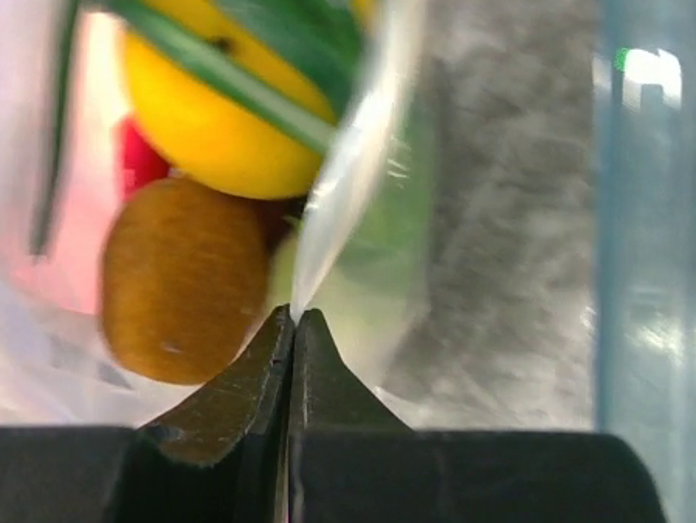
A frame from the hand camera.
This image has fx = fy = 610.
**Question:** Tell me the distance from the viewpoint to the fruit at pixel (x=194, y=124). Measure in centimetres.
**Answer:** 14.7 centimetres

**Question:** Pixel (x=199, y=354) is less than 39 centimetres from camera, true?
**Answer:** yep

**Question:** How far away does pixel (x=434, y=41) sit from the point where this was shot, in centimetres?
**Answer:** 23.4 centimetres

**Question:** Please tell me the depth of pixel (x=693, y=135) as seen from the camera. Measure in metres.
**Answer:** 0.169 metres

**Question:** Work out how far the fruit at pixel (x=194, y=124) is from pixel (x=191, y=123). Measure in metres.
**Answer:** 0.001 metres

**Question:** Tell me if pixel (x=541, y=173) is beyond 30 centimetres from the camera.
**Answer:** nope

